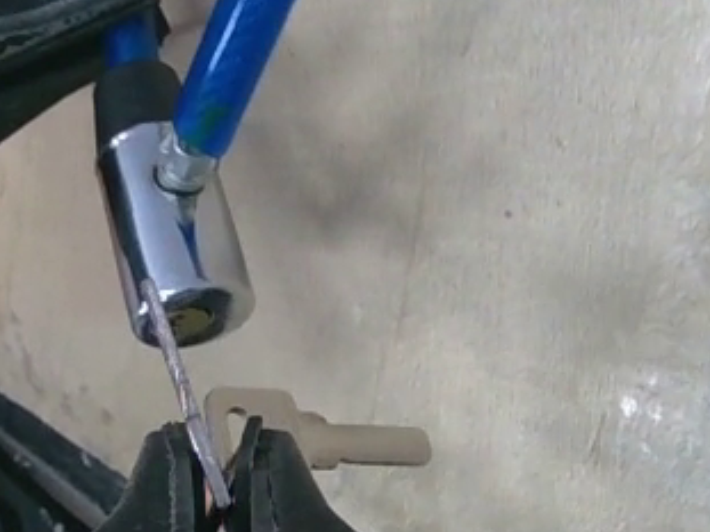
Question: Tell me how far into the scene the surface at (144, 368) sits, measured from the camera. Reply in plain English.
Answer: Roughly 30.8 centimeters from the viewpoint.

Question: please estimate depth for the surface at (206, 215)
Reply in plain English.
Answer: Maybe 18.9 centimeters.

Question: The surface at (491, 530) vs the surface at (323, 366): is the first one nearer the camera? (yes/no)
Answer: Yes

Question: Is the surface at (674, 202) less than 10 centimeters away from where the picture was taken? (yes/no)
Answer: No

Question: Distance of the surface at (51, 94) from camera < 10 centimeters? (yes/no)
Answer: No

